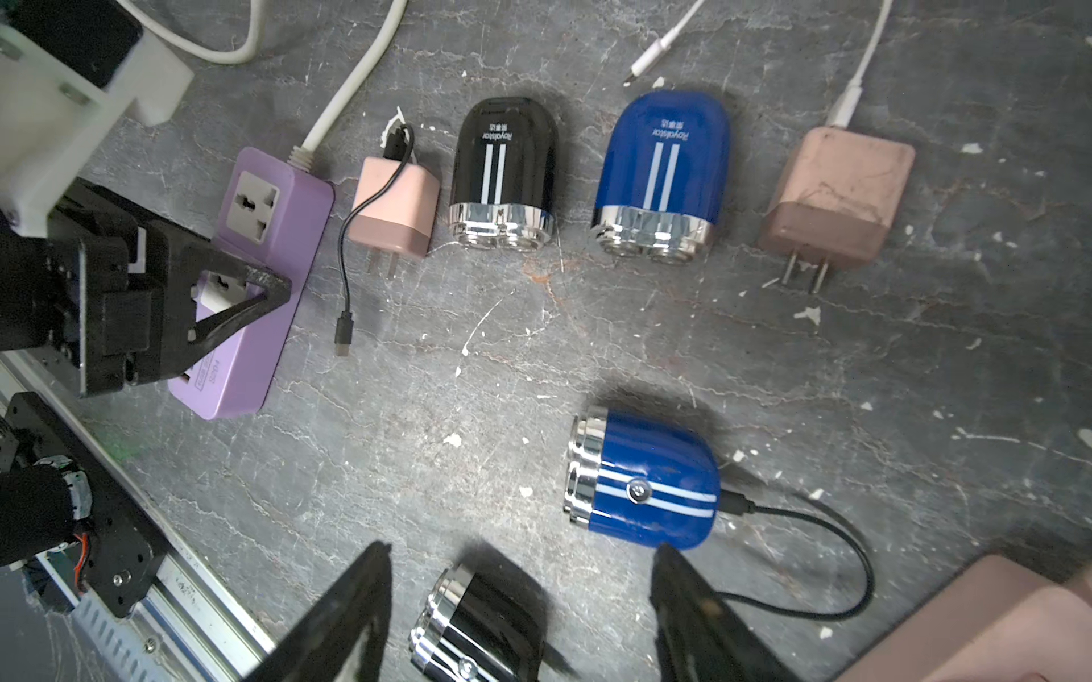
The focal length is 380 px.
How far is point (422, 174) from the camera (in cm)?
21.5
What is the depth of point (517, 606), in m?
0.217
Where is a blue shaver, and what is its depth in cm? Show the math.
Position in the image: (642, 486)
Edges: (568, 462), (718, 500)
Apparent size = √((718 − 568)² + (500 − 462)²) = 155 px
Real size ≈ 6.8 cm
Depth = focal length × real size / apparent size = 380 × 6.8 / 155 = 16.7 cm
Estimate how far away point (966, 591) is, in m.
0.166
